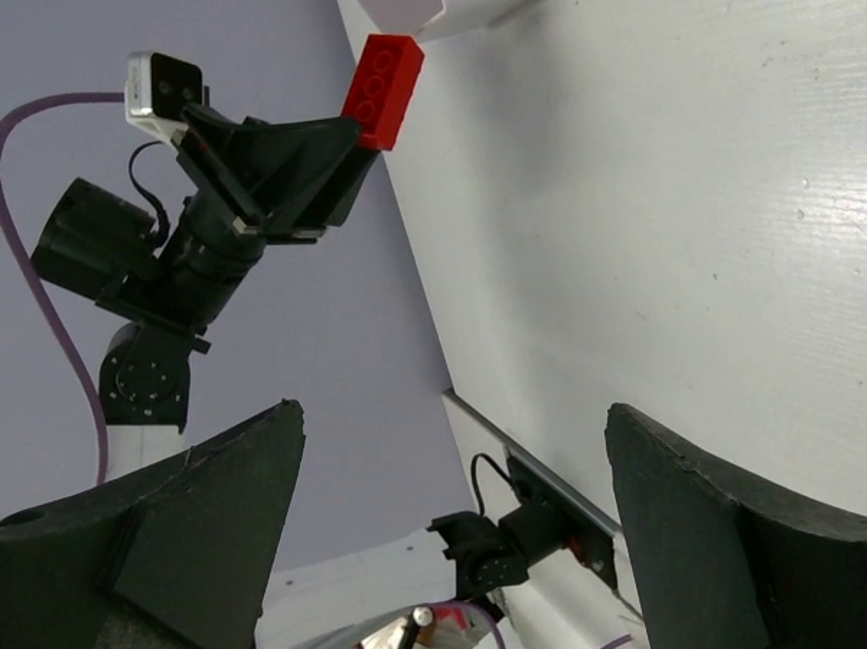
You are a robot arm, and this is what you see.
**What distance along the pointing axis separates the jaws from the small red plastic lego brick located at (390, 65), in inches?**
10.0

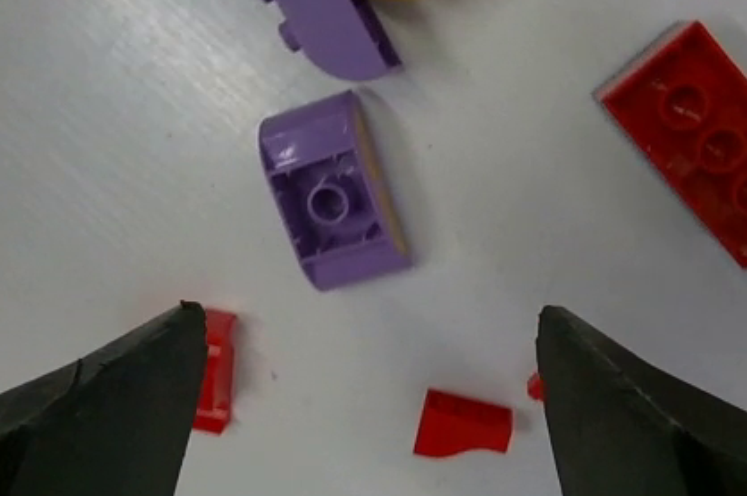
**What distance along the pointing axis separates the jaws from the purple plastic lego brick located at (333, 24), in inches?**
3.5

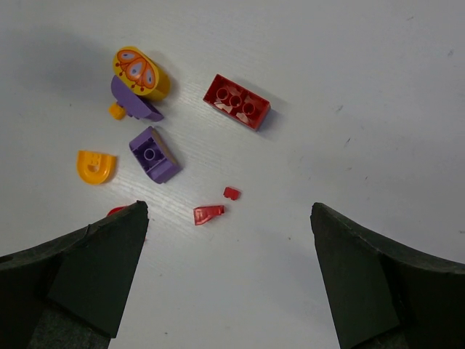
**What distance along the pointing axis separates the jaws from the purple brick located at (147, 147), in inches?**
6.0

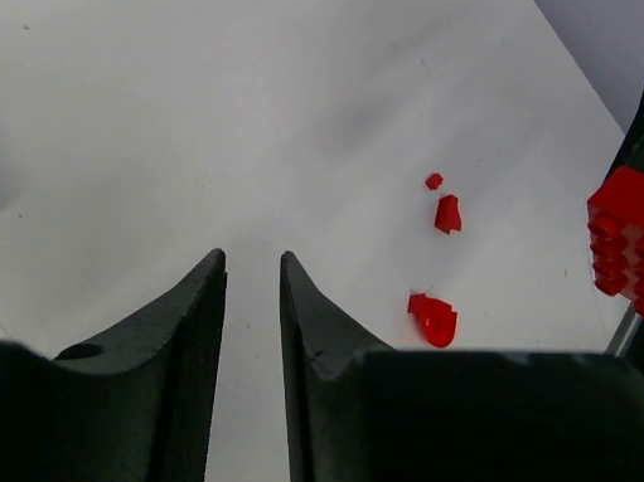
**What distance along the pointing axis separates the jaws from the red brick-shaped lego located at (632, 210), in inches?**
0.9

